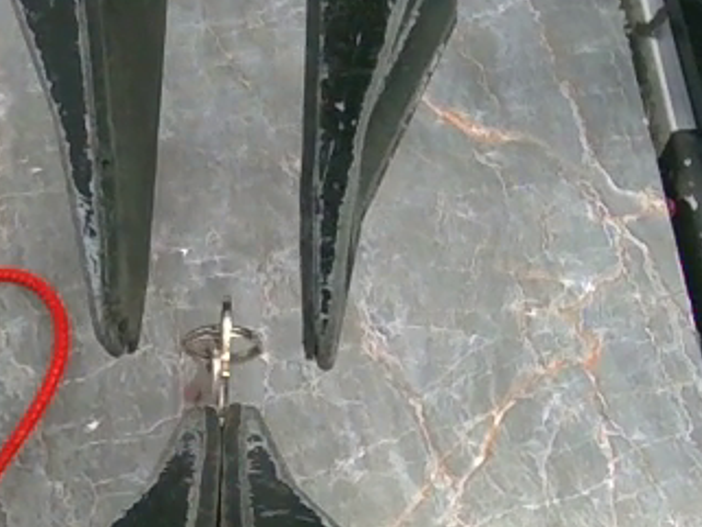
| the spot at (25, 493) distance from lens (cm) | 31.7 |
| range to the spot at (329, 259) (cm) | 14.6 |
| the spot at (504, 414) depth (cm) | 34.6 |
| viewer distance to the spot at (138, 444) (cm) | 32.9 |
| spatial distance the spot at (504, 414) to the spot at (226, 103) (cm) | 17.6 |
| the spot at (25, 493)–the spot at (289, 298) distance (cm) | 12.1 |
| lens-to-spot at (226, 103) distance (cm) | 40.9 |
